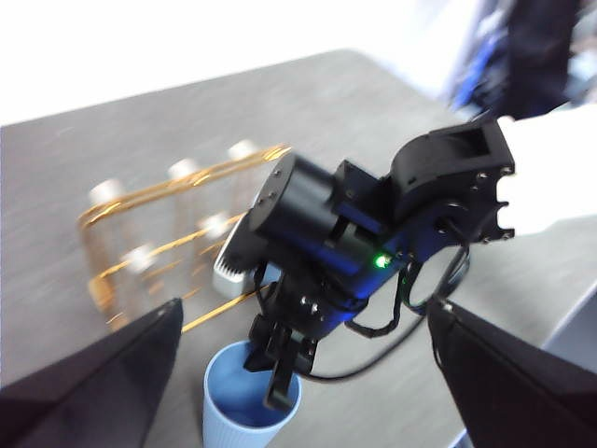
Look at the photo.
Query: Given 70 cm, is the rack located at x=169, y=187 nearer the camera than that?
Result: Yes
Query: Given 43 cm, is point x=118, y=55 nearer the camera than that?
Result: No
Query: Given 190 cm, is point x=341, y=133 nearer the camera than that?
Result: Yes
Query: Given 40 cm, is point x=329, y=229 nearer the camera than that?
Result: Yes
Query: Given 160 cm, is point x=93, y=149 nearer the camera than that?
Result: Yes
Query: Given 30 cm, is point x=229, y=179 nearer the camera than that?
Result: No
